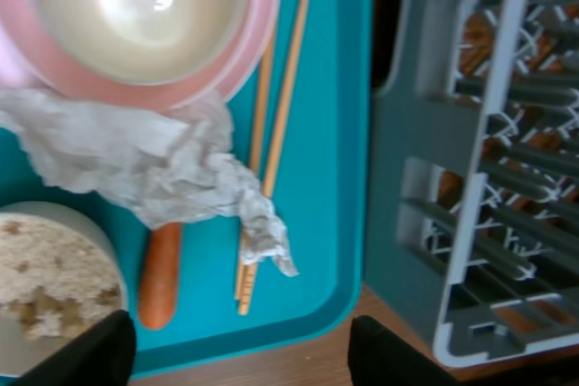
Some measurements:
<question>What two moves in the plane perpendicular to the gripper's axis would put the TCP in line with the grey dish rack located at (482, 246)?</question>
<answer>right 16.7 cm, then down 6.5 cm</answer>
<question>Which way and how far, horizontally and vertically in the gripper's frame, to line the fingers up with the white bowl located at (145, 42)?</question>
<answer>left 5.8 cm, then up 6.3 cm</answer>
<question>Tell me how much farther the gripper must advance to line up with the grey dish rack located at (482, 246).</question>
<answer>around 13.9 cm</answer>
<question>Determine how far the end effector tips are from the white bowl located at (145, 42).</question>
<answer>around 18.3 cm</answer>
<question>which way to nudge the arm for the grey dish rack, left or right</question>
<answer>right</answer>
